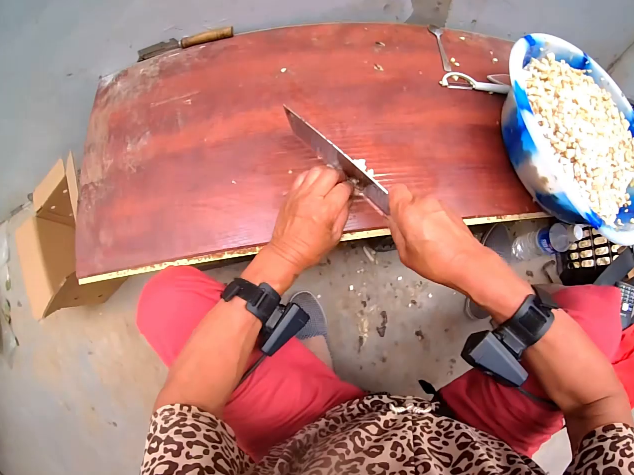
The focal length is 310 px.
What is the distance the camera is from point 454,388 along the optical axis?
0.40 m

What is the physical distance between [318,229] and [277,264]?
6.0 centimetres

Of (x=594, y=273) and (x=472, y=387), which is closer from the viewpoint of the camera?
(x=472, y=387)

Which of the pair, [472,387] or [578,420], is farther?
[472,387]

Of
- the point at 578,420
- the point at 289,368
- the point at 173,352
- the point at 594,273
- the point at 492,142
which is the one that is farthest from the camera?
the point at 594,273

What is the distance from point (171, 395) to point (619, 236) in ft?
1.88

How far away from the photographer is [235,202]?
1.328ft

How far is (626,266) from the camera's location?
360 millimetres

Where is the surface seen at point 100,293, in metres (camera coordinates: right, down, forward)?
(-0.559, 0.125, 0.636)

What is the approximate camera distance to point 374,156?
0.42 m

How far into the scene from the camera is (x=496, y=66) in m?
0.46

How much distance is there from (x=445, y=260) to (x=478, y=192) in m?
0.22

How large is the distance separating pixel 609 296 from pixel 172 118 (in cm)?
65.5

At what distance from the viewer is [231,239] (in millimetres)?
400

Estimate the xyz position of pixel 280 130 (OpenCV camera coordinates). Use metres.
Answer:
(-0.054, -0.154, 0.423)

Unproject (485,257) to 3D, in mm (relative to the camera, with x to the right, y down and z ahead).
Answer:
(152, 15, 249)

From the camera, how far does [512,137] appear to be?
14.94 inches

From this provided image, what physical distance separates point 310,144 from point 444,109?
0.22 meters

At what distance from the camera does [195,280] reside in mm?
332

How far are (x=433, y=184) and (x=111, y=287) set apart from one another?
0.77 meters

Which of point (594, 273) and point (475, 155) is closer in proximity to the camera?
point (475, 155)

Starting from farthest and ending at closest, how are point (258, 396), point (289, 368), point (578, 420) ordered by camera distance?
point (289, 368)
point (258, 396)
point (578, 420)

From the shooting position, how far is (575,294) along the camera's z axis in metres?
0.26
